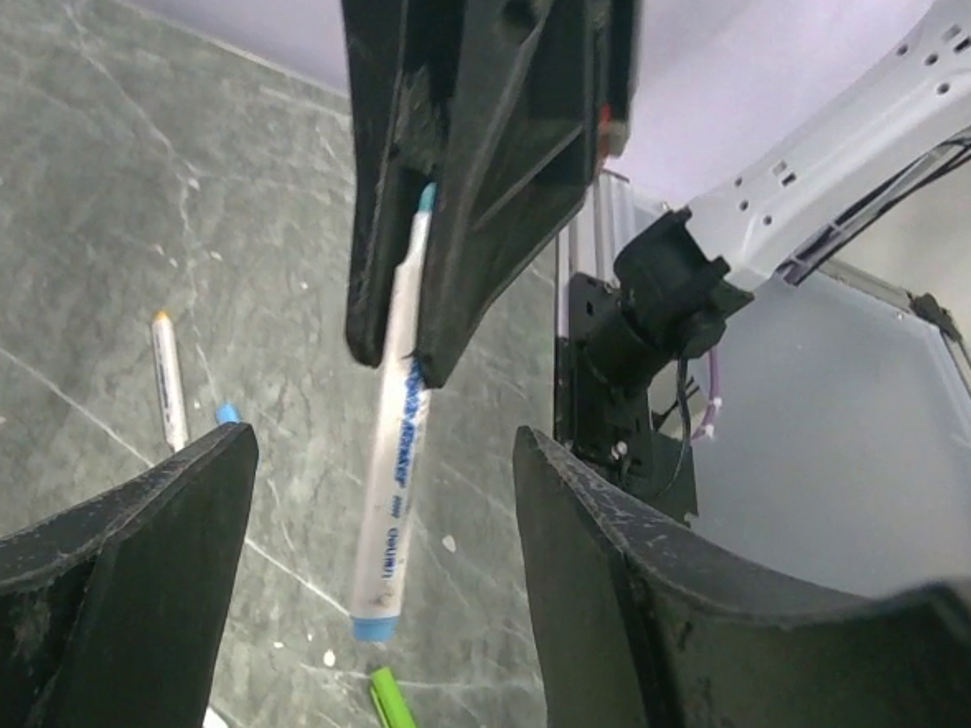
**If a depth image from this camera shows near things brighter, would the green cap located at 386,699 appear darker than the blue cap located at 371,630?**
Yes

**In a depth map from this camera where larger values mean farther, would the blue cap located at 371,630 have a larger value than the green cap located at 386,699?**
No

